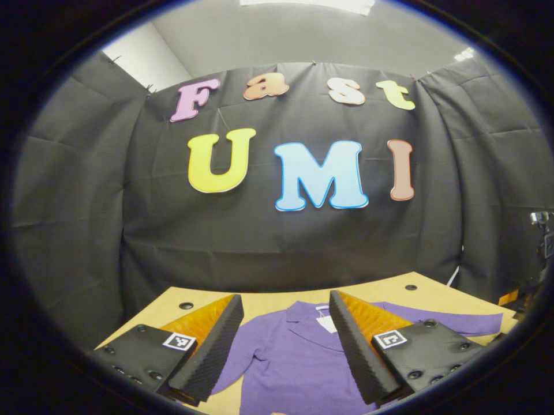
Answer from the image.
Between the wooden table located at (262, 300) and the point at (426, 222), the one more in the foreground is the wooden table located at (262, 300).
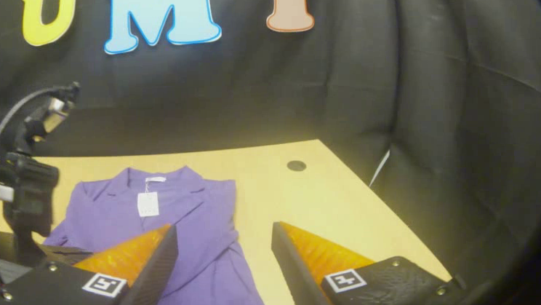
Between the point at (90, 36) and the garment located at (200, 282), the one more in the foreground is the garment located at (200, 282).
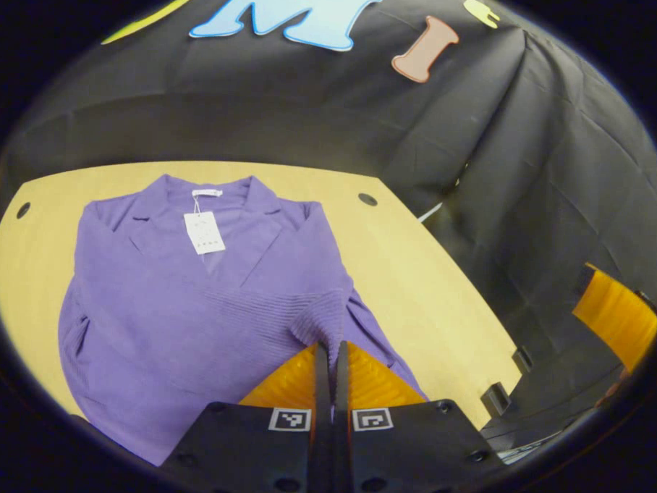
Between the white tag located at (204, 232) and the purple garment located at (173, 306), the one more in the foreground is the purple garment.
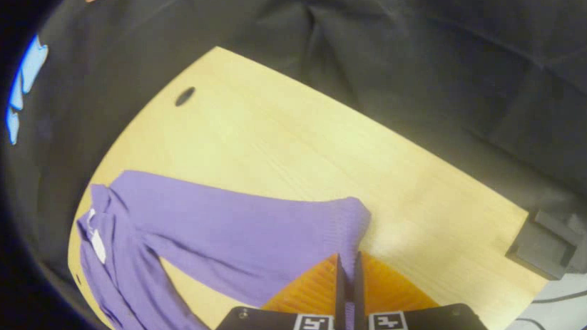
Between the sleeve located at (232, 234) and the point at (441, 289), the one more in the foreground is the point at (441, 289).
